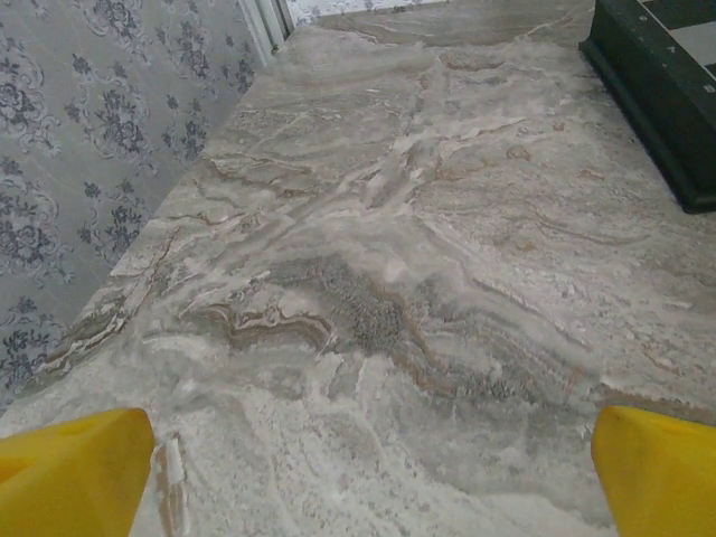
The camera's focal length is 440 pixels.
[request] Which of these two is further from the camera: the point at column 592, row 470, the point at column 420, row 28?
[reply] the point at column 420, row 28
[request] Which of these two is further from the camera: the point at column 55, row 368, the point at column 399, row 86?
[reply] the point at column 399, row 86
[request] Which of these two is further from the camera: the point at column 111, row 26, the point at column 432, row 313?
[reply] the point at column 111, row 26
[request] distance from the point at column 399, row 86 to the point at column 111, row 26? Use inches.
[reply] 8.8 inches
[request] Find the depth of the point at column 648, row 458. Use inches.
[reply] 3.0 inches
